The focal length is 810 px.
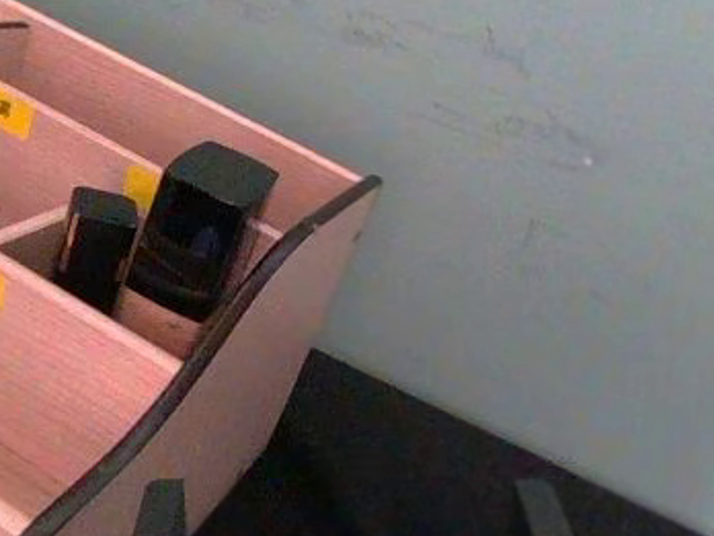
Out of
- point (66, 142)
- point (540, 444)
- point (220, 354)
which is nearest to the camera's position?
point (220, 354)

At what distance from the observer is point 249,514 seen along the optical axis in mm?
322

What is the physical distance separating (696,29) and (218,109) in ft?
0.679

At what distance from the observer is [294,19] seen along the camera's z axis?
38.9 cm

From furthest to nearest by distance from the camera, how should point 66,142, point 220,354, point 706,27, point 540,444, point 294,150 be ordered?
point 540,444 → point 706,27 → point 294,150 → point 66,142 → point 220,354

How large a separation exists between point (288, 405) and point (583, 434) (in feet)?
0.531

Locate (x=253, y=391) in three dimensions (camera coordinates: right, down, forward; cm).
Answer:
(-3.6, 4.2, 27.7)

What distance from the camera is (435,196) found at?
15.98 inches

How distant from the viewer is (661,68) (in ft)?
1.181

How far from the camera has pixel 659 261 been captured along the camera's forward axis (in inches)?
15.43

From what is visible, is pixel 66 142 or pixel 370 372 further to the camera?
pixel 370 372

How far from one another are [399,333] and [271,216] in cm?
14.9

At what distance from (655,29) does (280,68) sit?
0.174 meters

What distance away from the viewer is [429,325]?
434 mm

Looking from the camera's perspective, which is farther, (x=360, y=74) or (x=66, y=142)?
(x=360, y=74)

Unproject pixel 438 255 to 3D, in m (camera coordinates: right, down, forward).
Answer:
(0.041, -0.007, 0.418)

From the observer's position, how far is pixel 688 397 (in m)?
0.414

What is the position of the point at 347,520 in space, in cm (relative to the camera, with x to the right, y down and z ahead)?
(-0.4, 10.5, 33.8)

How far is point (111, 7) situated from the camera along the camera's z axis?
40.9 centimetres

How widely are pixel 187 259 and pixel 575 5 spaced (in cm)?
22.4

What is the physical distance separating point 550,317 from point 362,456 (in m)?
0.121

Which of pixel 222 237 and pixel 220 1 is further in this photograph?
pixel 220 1

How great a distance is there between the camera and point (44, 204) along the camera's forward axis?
0.288 meters
